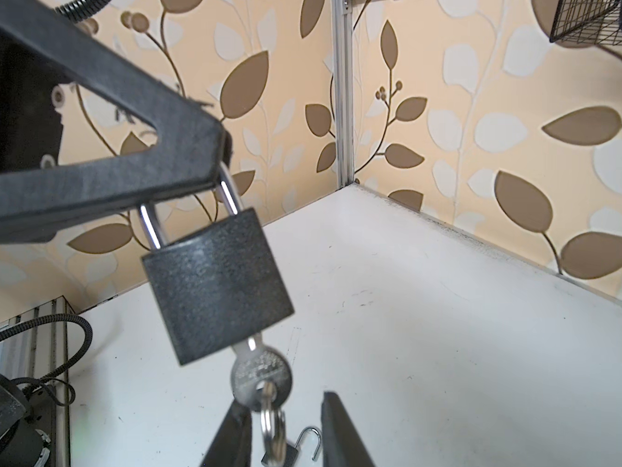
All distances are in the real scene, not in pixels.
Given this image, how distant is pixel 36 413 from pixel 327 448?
20.27 inches

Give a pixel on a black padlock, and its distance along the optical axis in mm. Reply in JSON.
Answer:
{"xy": [215, 289], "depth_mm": 75}

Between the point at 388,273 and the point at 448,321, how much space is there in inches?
4.91

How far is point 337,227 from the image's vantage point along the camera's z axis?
0.703 meters

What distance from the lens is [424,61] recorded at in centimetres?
61.4

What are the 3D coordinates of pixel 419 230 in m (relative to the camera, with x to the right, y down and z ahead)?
(0.222, -0.005, 0.666)

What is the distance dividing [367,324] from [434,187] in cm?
35.8

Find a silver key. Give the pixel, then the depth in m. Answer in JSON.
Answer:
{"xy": [260, 371], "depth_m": 0.079}

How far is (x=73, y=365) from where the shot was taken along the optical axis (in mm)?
457

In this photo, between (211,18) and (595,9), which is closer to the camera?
(595,9)

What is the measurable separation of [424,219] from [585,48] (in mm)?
350

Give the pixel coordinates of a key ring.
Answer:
(271, 429)

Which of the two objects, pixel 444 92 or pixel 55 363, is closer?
pixel 55 363

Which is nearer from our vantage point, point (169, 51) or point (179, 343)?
point (179, 343)

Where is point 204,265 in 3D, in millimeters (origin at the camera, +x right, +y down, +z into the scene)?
(-26, 7, 75)

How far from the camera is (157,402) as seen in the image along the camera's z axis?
0.404m

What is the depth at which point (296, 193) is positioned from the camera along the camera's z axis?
33.34 inches

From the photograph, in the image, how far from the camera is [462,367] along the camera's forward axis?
1.379 ft

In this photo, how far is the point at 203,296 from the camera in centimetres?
7.4

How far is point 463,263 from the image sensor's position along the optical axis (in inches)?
22.82
